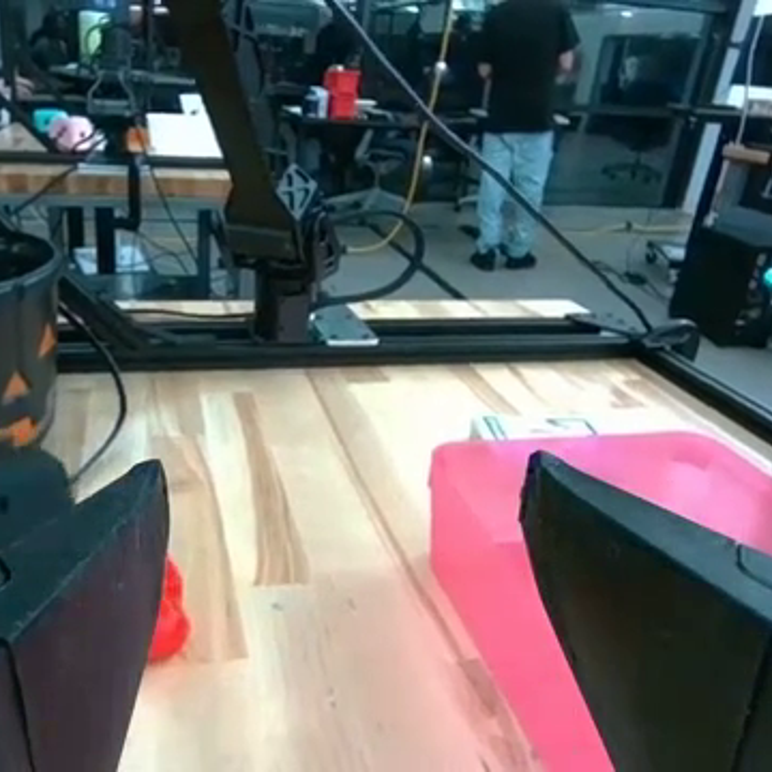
Right now, the pink tray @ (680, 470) is 0.387 meters from the gripper tips.
